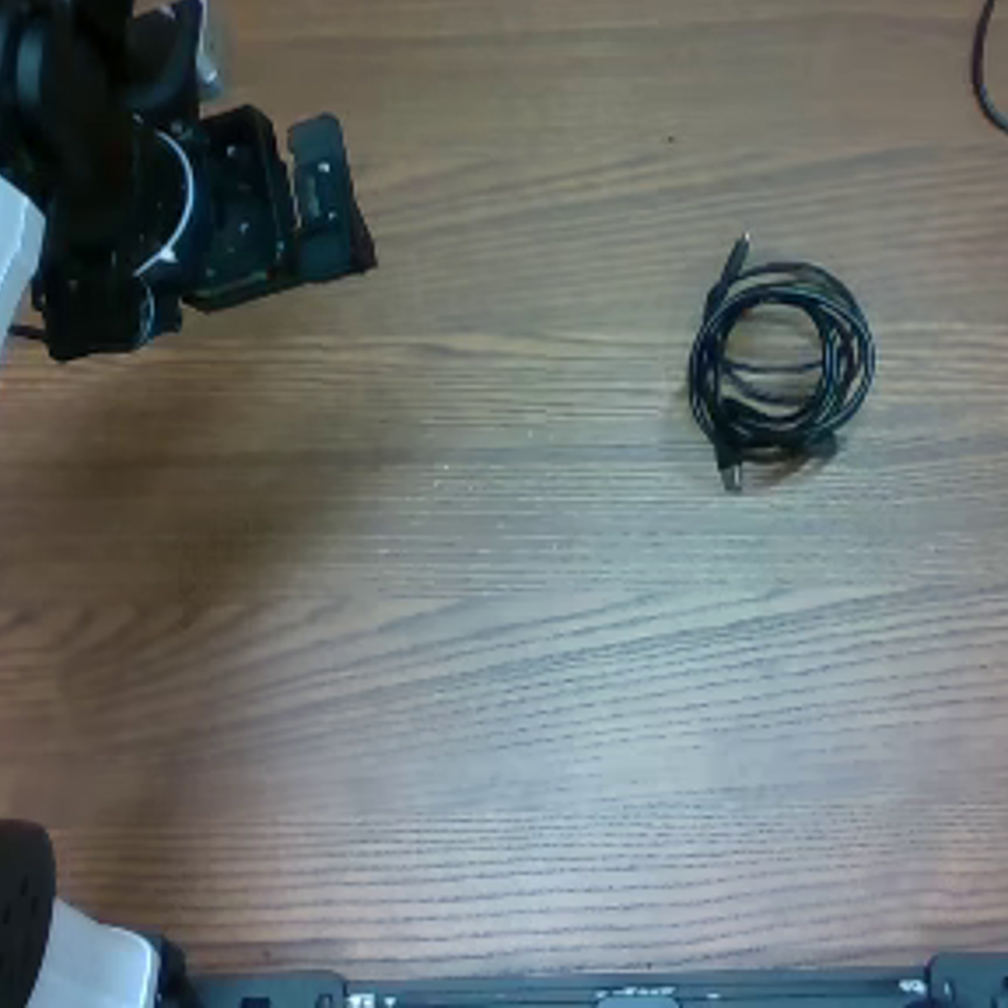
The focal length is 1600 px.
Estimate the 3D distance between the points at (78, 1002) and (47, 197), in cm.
32.4
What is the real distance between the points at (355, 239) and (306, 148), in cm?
4.9
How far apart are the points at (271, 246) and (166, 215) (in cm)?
4.1
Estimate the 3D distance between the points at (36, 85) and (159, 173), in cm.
11.7
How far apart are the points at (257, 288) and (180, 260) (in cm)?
3.3
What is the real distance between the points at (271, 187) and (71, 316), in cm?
9.4
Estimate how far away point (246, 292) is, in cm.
61.0
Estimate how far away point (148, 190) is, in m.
0.556
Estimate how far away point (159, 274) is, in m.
0.591
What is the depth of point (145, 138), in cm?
55.9
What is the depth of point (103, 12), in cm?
52.8
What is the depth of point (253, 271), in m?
0.596
